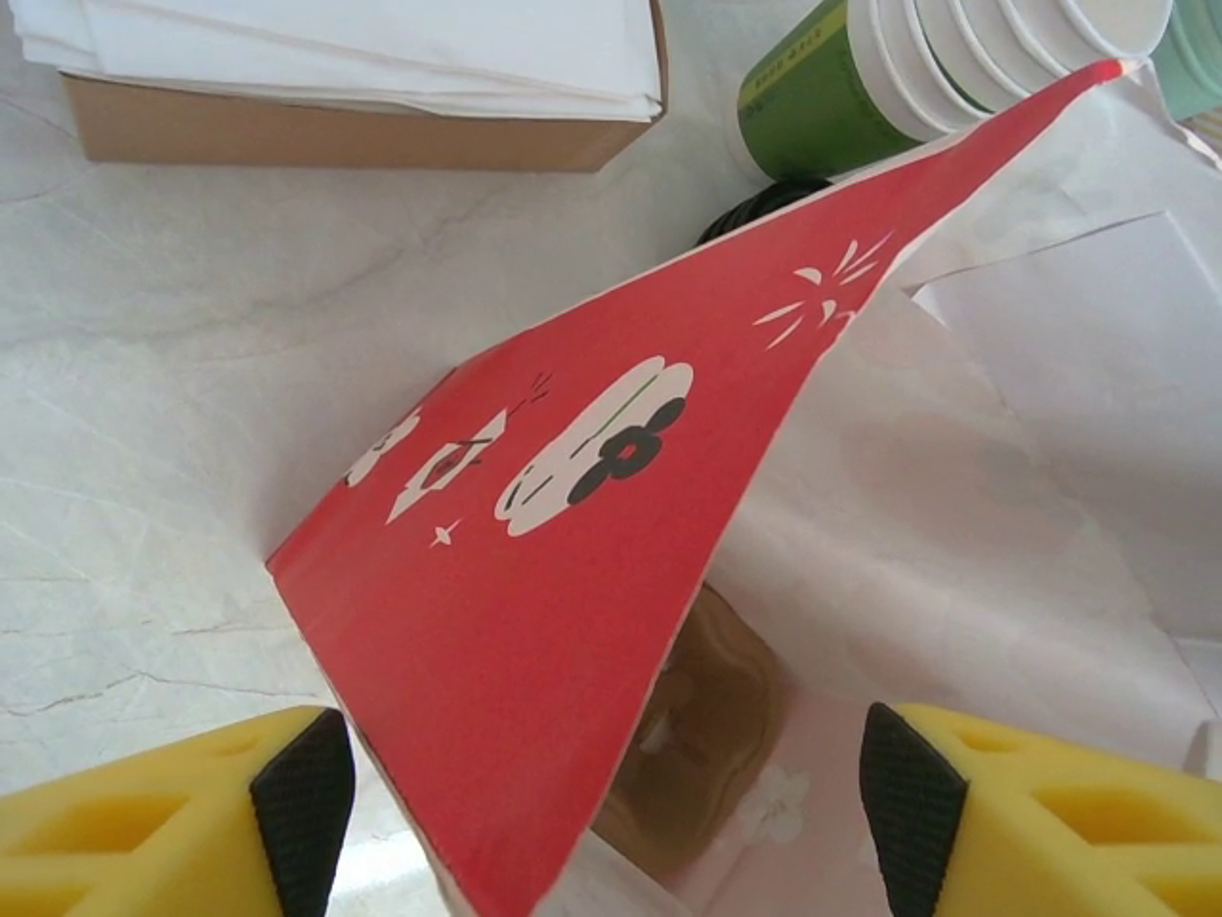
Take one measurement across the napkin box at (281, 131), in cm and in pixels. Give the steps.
Actual span ≈ 19.6 cm
Endpoints: (74, 117), (615, 154)
Span in pixels = √((615 - 74)² + (154 - 117)²) = 542 px
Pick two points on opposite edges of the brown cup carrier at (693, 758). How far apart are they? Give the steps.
Actual span ≈ 11.0 cm
Endpoints: (641, 868), (753, 632)
Span in pixels = √((753 - 641)² + (868 - 632)²) = 261 px
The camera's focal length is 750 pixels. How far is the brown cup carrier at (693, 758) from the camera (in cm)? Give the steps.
Depth = focal length · actual span / span in pixels = 750 · 11.0 / 261 = 31.6 cm
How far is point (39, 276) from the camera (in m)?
0.247
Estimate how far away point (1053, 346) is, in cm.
13.0
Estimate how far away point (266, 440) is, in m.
0.278
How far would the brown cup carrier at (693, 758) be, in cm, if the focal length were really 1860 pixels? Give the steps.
Depth = focal length · actual span / span in pixels = 1860 · 11.0 / 261 = 78.4 cm
